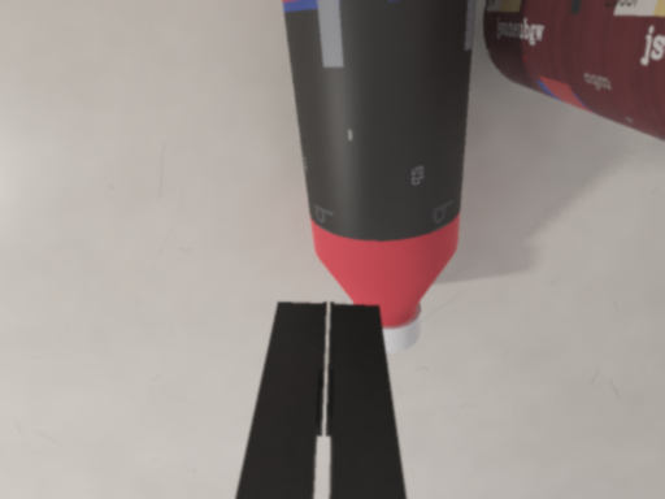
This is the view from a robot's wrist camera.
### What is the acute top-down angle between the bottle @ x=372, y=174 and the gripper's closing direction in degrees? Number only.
83

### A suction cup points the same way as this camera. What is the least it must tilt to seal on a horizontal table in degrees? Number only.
30

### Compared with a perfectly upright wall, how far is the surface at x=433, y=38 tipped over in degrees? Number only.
67

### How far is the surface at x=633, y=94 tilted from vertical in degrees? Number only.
0

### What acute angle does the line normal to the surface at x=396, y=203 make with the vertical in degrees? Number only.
1

